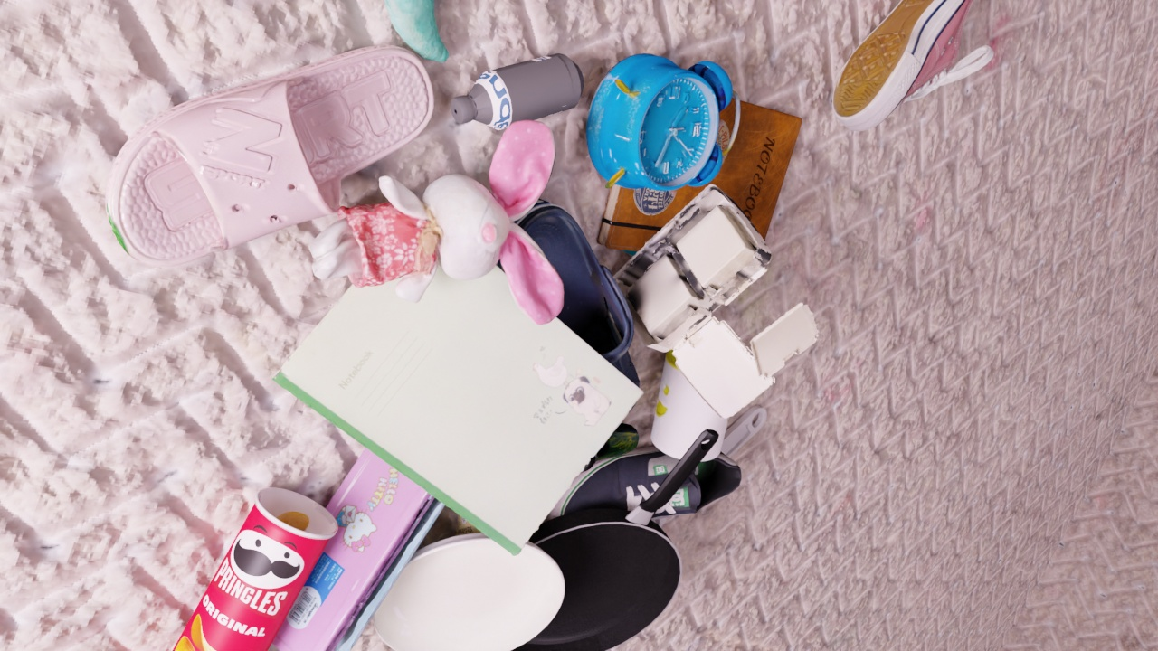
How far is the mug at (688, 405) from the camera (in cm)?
91.3
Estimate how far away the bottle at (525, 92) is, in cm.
65.2
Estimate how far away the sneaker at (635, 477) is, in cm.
91.0
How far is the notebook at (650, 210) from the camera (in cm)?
83.7
